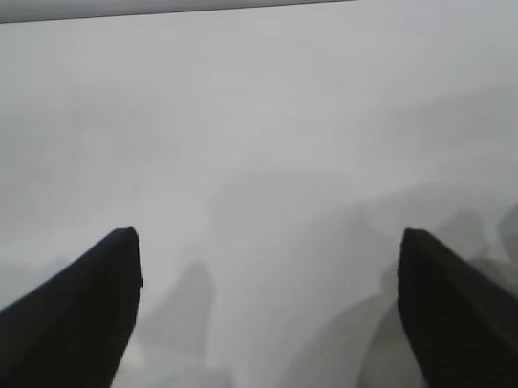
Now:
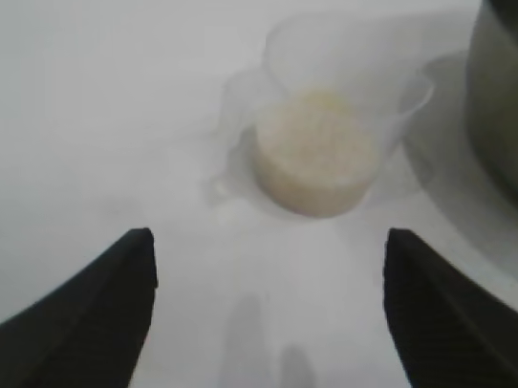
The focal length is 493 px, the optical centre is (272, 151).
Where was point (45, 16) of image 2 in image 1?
out of view
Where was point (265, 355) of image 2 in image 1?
out of view
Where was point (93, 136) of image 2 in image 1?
out of view
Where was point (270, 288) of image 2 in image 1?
out of view
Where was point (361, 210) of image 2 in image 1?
out of view
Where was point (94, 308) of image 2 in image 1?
on the gripper
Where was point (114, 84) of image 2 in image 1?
out of view
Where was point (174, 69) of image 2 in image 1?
out of view
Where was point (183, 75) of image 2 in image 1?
out of view
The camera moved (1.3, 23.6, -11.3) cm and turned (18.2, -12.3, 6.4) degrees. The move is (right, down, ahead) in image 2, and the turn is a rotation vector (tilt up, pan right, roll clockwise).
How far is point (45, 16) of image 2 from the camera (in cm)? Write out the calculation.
Match in image 1: out of view, so can't triangulate
Depth by eye ≈ 31.0 cm
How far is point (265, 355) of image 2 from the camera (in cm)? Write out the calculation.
Match in image 1: out of view, so can't triangulate
Depth by eye ≈ 18.9 cm
